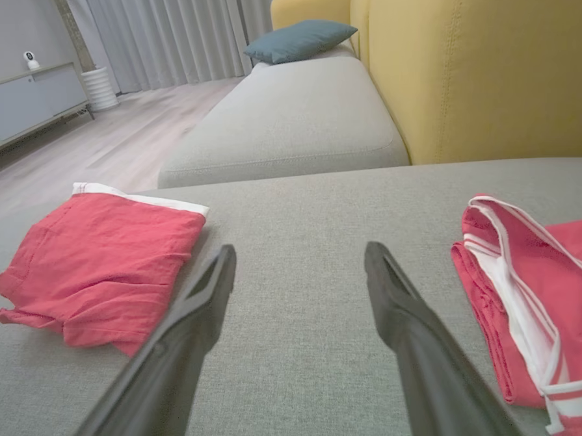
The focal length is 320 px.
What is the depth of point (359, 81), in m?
1.026
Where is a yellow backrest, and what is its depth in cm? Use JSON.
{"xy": [499, 47], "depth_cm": 45.3}
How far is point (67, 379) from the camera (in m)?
0.252
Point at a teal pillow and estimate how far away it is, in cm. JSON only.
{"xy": [293, 43], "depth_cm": 154.2}
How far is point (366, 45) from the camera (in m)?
1.491
